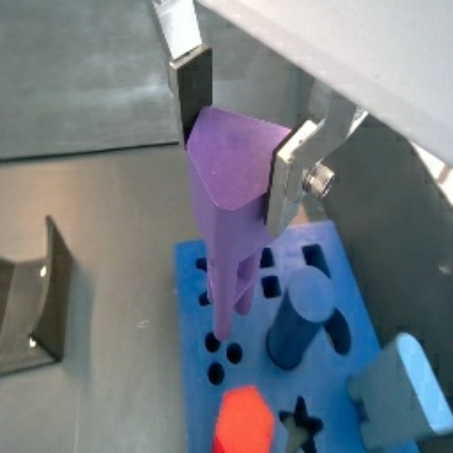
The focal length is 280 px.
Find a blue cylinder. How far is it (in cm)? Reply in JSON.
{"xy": [308, 298], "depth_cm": 23.3}
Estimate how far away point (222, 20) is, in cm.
51.1
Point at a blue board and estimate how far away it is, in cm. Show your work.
Pixel: (211, 368)
Endpoints: (180, 346), (374, 335)
Span in pixels = √((374 − 180)² + (346 − 335)²) = 194 px
Real span ≈ 22.9 cm
Distance = focal length × real span ÷ span in pixels = 280 × 22.9 ÷ 194 = 33.1 cm
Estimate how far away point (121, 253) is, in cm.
41.8
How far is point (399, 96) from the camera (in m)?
0.062
